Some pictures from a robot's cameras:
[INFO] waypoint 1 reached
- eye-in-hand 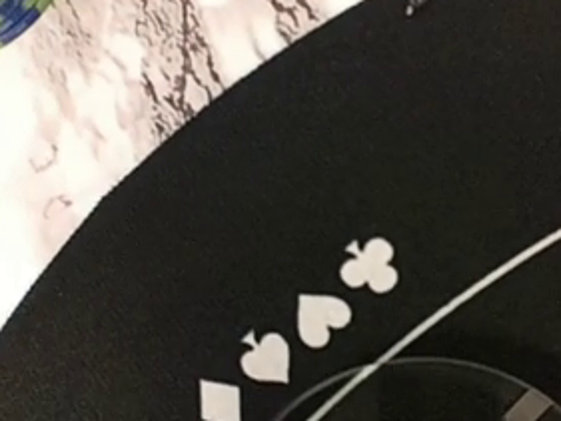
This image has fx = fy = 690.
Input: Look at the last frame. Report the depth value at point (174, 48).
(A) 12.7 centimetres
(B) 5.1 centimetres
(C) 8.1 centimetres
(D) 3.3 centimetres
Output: A
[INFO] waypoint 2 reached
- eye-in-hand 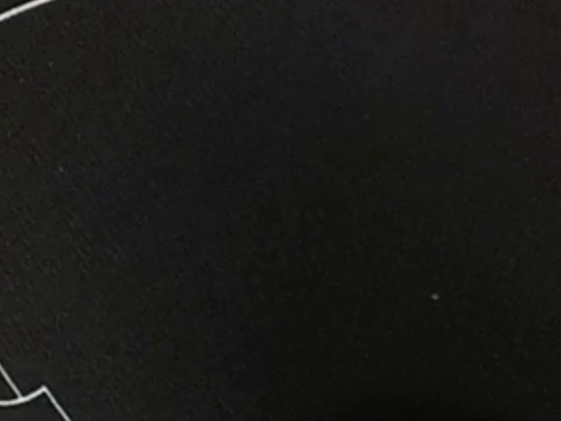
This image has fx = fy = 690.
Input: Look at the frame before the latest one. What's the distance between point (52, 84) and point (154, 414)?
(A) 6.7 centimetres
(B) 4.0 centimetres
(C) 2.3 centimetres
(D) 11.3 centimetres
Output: A
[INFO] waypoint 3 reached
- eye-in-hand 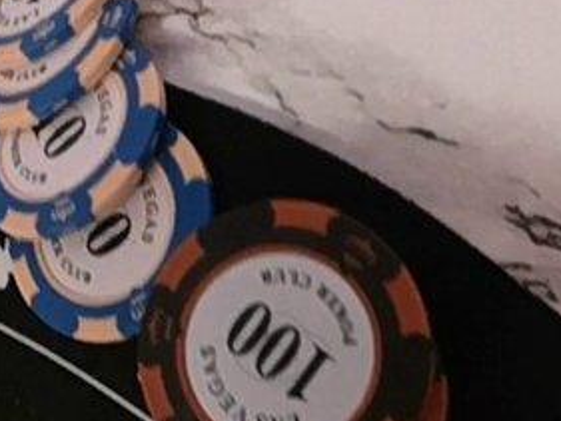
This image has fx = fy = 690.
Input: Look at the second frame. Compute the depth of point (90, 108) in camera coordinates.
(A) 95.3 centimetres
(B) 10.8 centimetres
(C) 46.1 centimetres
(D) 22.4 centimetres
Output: B
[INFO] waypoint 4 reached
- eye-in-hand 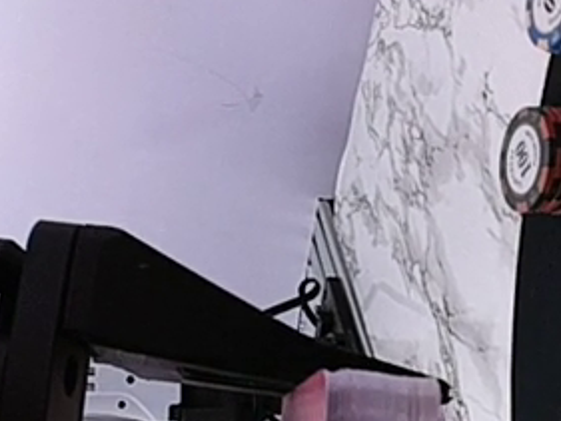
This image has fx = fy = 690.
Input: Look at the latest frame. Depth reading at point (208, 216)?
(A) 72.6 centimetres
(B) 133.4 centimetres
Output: A
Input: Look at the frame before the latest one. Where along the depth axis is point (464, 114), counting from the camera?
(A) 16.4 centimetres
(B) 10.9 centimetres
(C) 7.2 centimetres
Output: B
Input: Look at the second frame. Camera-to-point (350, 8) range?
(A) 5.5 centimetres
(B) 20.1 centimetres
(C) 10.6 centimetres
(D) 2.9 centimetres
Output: C
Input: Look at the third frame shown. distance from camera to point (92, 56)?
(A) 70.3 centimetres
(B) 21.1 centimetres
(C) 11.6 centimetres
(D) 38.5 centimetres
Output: C
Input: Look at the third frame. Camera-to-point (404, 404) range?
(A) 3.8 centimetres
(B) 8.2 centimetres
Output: B
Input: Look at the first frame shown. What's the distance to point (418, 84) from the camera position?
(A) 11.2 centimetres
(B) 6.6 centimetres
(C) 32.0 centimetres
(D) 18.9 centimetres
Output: A
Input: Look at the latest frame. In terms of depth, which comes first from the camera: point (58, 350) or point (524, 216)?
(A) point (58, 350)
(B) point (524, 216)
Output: A
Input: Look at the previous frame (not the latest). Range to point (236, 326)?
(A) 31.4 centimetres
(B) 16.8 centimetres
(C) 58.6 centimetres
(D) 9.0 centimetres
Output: D
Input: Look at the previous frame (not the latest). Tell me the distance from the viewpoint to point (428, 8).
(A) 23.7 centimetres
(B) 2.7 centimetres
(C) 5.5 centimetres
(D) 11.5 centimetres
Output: D
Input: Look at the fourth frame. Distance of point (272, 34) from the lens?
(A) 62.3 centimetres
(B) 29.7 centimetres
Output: A
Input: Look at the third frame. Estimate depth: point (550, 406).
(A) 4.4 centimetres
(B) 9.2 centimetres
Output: B
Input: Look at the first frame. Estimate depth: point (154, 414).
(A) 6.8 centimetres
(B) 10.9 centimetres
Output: B
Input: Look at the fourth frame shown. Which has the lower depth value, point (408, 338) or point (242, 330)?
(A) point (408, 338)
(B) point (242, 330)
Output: B
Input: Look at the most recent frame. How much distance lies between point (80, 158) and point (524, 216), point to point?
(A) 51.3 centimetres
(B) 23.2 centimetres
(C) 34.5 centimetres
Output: A
